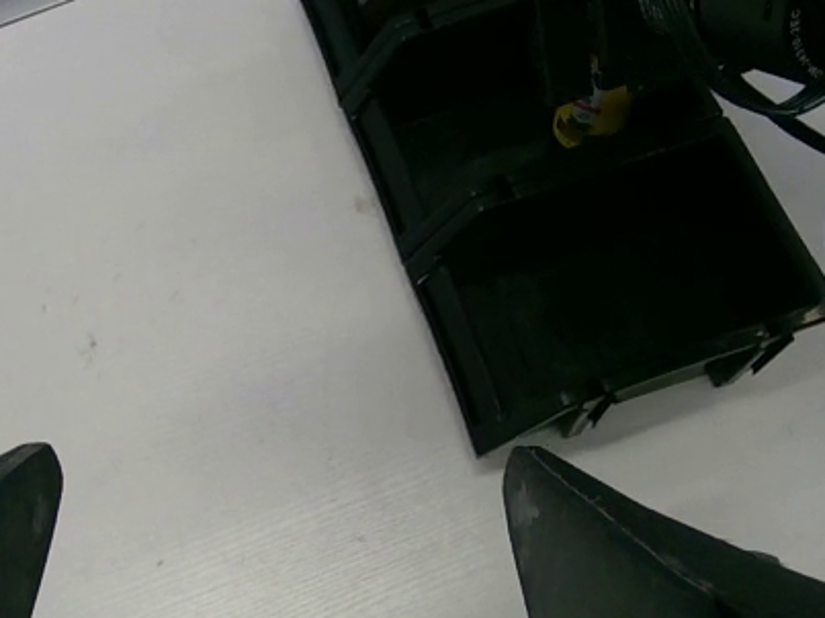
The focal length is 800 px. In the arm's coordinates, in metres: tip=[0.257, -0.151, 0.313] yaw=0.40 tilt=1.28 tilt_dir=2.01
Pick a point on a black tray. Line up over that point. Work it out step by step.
Black tray: pixel (602, 273)
Where the gripper would land: (363, 615)
Offset right in the image ≈ 0.144 m
Offset up in the image ≈ 0.191 m
Image right, in the arm's axes = (cos(yaw), sin(yaw)) = (cos(0.40), sin(0.40)) = (0.921, 0.389)
Image up, in the arm's axes = (-sin(yaw), cos(yaw)) = (-0.389, 0.921)
Move = offset right · image right + offset up · image up = 0.144 · (0.921, 0.389) + 0.191 · (-0.389, 0.921) = (0.058, 0.232) m
Goal = tip + move = (0.257, -0.151) + (0.058, 0.232) = (0.315, 0.081) m
Distance to move = √(0.058² + 0.232²) = 0.239 m
Lined up before moving (within 0.02 m)? 0.239 ≥ 0.02, so no
